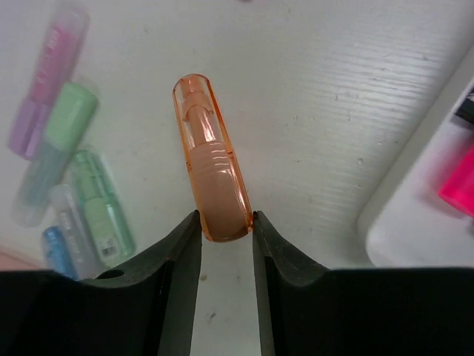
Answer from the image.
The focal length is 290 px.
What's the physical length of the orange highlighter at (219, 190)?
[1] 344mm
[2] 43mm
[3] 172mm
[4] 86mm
4
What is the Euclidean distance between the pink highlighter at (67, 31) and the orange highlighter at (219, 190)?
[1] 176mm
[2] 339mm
1
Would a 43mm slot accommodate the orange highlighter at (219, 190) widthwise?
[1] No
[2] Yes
2
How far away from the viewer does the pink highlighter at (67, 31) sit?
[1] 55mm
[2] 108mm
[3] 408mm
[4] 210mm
4
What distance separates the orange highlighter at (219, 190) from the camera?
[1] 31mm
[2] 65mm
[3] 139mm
3
